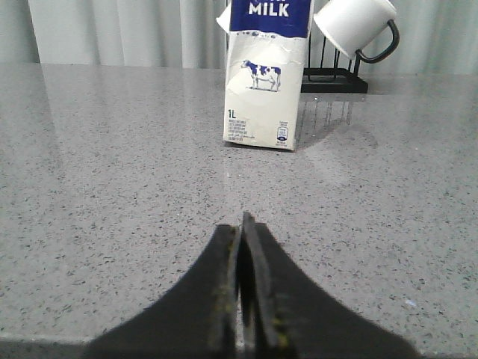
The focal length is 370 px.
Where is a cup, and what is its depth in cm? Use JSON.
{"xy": [351, 22], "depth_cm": 52.0}
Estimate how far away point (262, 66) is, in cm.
34.0
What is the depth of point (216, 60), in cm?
75.0
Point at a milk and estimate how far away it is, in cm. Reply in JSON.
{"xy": [267, 30], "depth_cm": 32.7}
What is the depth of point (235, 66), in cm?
34.6
